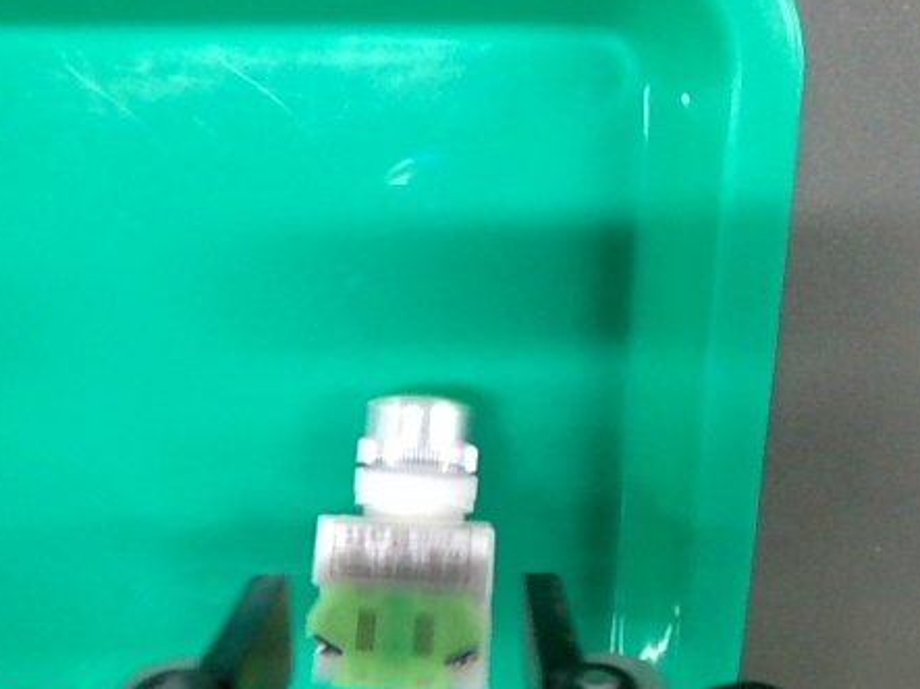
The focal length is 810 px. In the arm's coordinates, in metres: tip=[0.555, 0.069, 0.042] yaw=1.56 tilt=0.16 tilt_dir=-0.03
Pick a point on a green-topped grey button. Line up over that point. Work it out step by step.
Green-topped grey button: pixel (401, 569)
Where the gripper would land: (410, 617)
Offset right in the picture: about -0.002 m
Offset up in the picture: about 0.009 m
Picture right, in the arm's axes = (cos(yaw), sin(yaw)) = (cos(1.56), sin(1.56)) = (0.011, 1.000)
Picture up, in the arm's axes = (-sin(yaw), cos(yaw)) = (-1.000, 0.011)
Move = offset right * picture right + offset up * picture up = -0.002 * (0.011, 1.000) + 0.009 * (-1.000, 0.011) = (-0.009, -0.002) m
Goal = tip + move = (0.555, 0.069) + (-0.009, -0.002) = (0.546, 0.067) m
Distance to move = sqrt((-0.009)^2 + (-0.002)^2) = 0.009 m
Lined up already (within 0.02 m)? 0.009 < 0.02, so yes
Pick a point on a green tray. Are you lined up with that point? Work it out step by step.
Green tray: pixel (698, 115)
Where the gripper would land: (410, 617)
Offset right in the picture: about 0.061 m
Offset up in the picture: about 0.106 m
Picture right, in the arm's axes = (cos(yaw), sin(yaw)) = (cos(1.56), sin(1.56)) = (0.011, 1.000)
Picture up, in the arm's axes = (-sin(yaw), cos(yaw)) = (-1.000, 0.011)
Move = offset right * picture right + offset up * picture up = 0.061 * (0.011, 1.000) + 0.106 * (-1.000, 0.011) = (-0.105, 0.062) m
Goal = tip + move = (0.555, 0.069) + (-0.105, 0.062) = (0.450, 0.131) m
Distance to move = sqrt((-0.105)^2 + 0.062^2) = 0.122 m
Lined up (within 0.02 m)? 0.122 >= 0.02, so no
